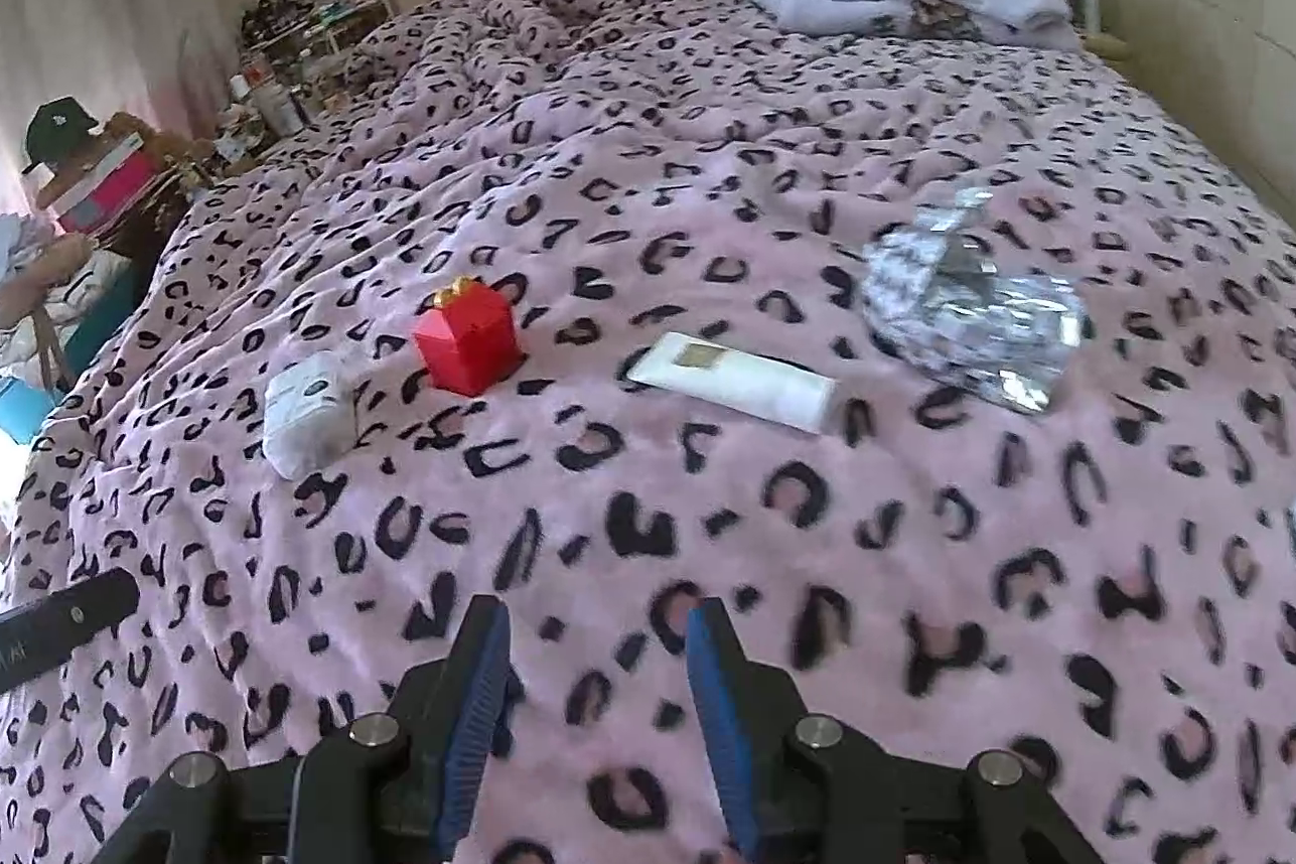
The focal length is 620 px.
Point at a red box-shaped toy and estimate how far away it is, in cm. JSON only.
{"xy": [468, 347], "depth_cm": 36.3}
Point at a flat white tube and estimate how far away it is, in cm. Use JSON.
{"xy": [733, 383], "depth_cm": 30.2}
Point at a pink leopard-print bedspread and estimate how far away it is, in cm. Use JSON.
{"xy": [708, 579], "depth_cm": 25.9}
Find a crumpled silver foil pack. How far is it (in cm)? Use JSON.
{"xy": [975, 307], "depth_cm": 25.2}
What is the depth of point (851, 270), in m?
0.350
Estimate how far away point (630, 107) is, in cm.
58.1
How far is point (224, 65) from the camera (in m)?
1.421
